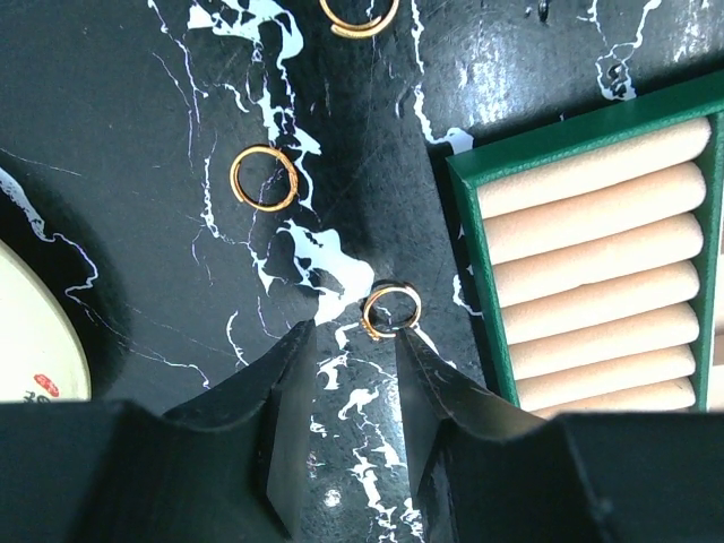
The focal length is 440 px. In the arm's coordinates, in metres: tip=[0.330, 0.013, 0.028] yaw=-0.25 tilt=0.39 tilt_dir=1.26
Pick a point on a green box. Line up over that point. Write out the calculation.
Green box: pixel (695, 98)
Going straight down, the gripper lands at: (357, 305)
Error right in the picture ≈ 0.088 m
Error up in the picture ≈ 0.074 m
Picture right, in the arm's axes = (cos(yaw), sin(yaw)) = (cos(-0.25), sin(-0.25)) = (0.969, -0.247)
Picture up, in the arm's axes = (-sin(yaw), cos(yaw)) = (0.247, 0.969)
Move = error right × picture right + error up × picture up = 0.088 × (0.969, -0.247) + 0.074 × (0.247, 0.969) = (0.104, 0.050) m
New position = tip + move = (0.330, 0.013) + (0.104, 0.050) = (0.434, 0.063) m
Distance to move = √(0.104² + 0.050²) = 0.115 m
Already lined up (within 0.02 m)? 0.115 ≥ 0.02, so no
